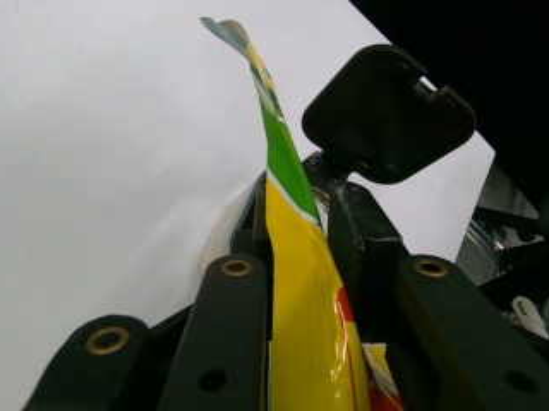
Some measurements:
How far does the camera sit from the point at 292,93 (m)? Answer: 0.350 meters or so.
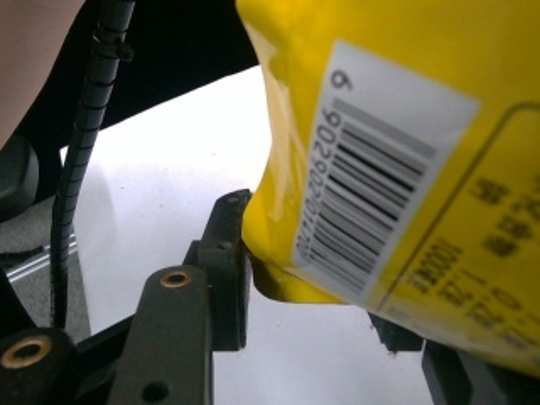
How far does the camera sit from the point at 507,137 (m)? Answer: 0.037 meters or so.
